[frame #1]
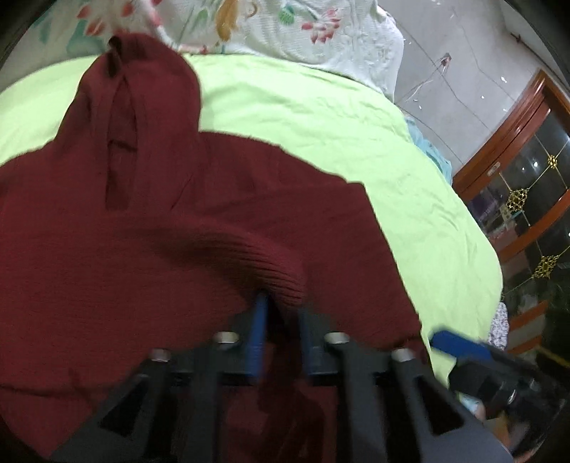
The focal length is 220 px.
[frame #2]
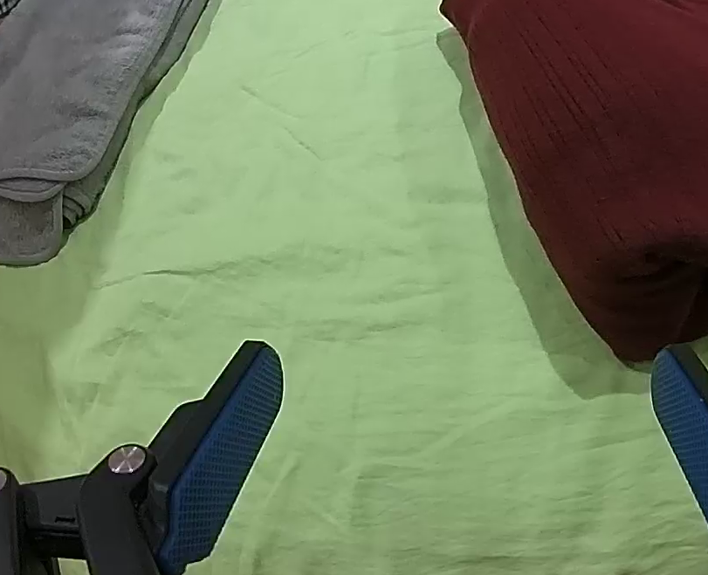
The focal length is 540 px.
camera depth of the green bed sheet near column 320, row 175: 13 inches.
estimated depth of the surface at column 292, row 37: 17 inches.
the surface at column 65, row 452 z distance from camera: 11 inches.
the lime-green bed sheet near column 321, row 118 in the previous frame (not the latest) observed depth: 12 inches.
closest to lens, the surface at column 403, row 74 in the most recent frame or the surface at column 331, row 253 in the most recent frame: The surface at column 331, row 253 in the most recent frame.
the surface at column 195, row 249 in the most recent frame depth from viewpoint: 13 inches.
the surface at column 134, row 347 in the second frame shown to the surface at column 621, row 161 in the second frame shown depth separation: 5 inches.
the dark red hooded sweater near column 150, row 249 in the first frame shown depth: 4 inches.
